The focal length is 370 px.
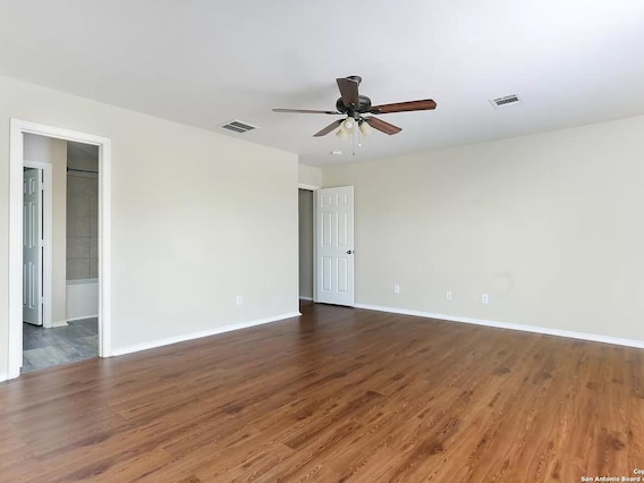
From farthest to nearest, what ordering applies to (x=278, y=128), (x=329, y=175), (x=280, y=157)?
(x=329, y=175), (x=280, y=157), (x=278, y=128)

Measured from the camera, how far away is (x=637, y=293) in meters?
4.10

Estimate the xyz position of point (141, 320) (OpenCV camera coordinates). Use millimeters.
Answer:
(-1956, 851, 4021)

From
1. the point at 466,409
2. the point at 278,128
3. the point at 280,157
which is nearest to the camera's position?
the point at 466,409

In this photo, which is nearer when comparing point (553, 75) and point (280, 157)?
point (553, 75)

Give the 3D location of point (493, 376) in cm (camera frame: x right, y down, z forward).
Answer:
(148, 117, 322)

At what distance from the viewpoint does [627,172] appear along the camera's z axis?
4151 millimetres

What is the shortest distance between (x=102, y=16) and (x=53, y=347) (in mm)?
3536

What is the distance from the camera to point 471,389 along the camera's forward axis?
9.68ft

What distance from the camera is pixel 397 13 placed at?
2.20m

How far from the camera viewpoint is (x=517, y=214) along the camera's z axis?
4.89m

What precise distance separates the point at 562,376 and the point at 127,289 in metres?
4.23

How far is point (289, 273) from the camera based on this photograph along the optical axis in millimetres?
5792

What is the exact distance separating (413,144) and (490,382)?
331 cm

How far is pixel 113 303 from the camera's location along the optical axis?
380 cm

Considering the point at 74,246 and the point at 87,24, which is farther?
the point at 74,246

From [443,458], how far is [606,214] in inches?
147

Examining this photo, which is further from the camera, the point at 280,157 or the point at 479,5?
the point at 280,157

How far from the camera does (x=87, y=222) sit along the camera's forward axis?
5957 millimetres

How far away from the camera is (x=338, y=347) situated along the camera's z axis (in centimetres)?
409

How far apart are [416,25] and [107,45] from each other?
2.10 metres

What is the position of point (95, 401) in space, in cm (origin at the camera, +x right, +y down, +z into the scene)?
(-166, 118, 273)

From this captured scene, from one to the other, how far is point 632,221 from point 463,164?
2056 millimetres
